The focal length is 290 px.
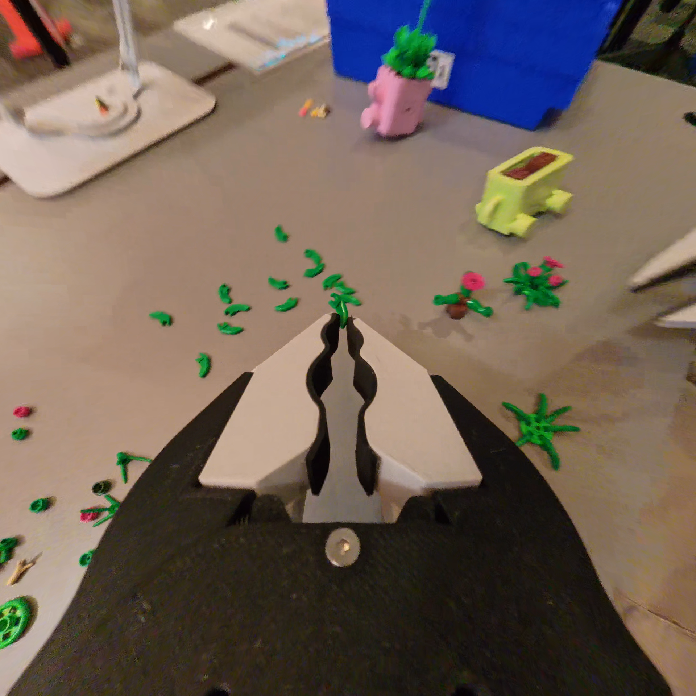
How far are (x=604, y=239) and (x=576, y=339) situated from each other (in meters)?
0.114

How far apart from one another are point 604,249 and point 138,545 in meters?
0.349

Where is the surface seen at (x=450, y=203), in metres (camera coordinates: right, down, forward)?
(0.097, -0.138, 0.279)

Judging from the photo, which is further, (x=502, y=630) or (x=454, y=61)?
(x=454, y=61)

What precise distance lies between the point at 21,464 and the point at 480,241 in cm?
36.9

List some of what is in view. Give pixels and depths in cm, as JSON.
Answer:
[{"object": "flowered bush", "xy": [537, 284], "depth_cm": 22.7}, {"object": "pink planter", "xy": [397, 102], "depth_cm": 28.5}, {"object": "blue bin", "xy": [489, 56], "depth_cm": 29.3}]

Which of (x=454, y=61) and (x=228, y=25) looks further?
(x=228, y=25)

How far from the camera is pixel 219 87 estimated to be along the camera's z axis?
14.71 inches

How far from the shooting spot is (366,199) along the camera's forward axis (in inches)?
11.13

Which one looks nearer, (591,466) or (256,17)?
(591,466)

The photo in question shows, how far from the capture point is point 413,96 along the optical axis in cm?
28.8

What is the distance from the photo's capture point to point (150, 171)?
0.995ft

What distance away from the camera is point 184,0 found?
7.195 ft

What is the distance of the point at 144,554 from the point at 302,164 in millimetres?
342

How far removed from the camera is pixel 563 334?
217mm

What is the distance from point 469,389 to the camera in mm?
199

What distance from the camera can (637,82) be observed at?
0.371 meters

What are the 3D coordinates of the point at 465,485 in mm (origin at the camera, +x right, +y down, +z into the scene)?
(26, 30, 64)
